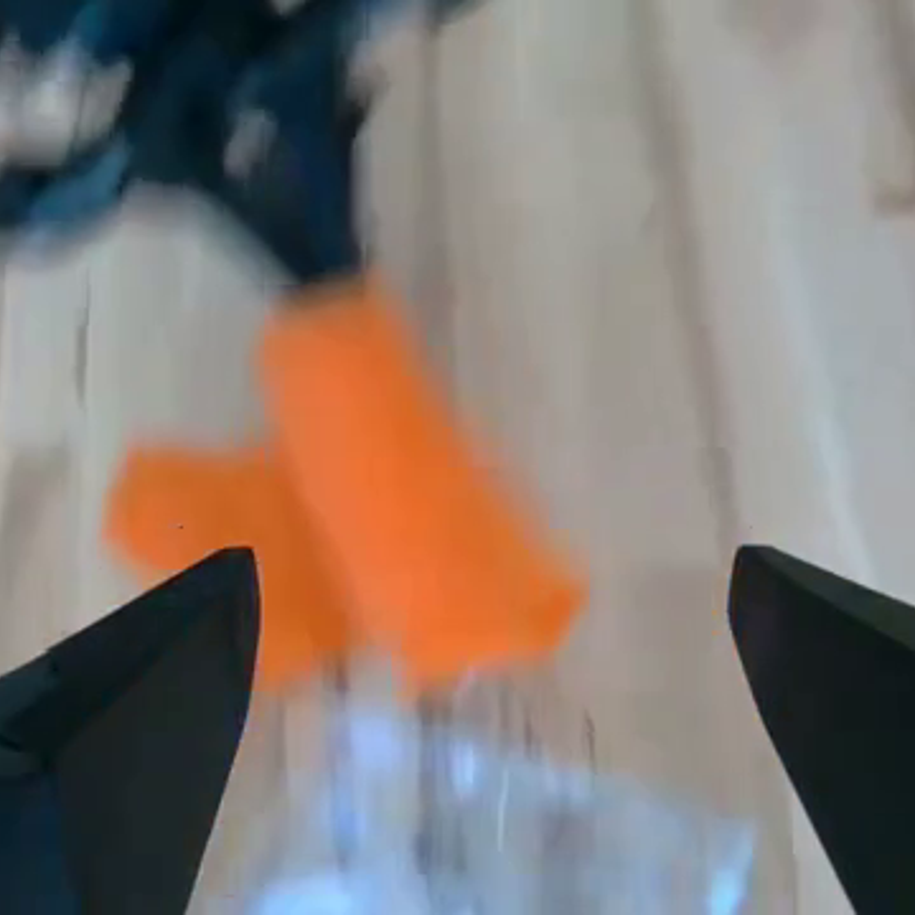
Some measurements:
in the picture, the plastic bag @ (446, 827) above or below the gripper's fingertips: below
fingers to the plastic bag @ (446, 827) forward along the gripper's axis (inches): 5
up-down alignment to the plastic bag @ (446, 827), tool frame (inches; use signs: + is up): -7
